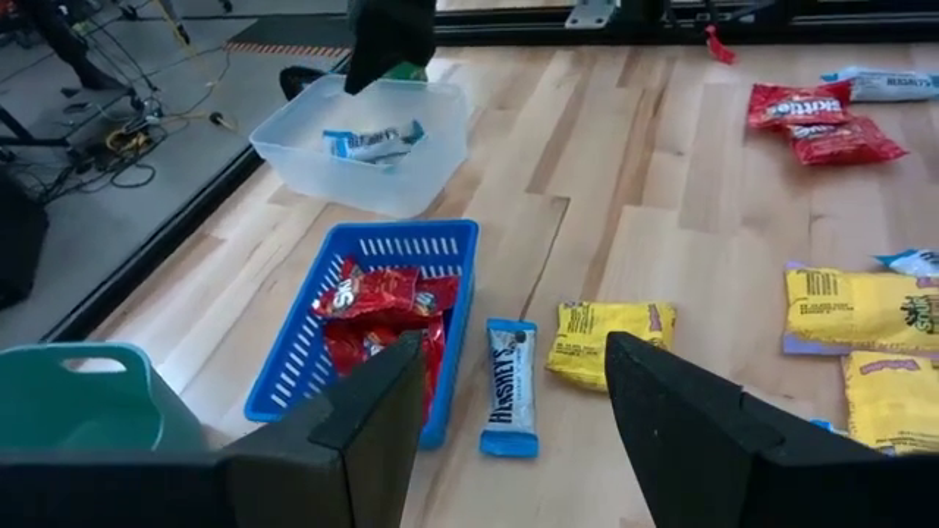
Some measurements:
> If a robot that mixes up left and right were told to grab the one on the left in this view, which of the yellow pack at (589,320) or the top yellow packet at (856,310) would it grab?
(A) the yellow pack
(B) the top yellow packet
(B) the top yellow packet
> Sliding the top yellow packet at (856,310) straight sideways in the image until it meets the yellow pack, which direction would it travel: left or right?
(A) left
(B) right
(A) left
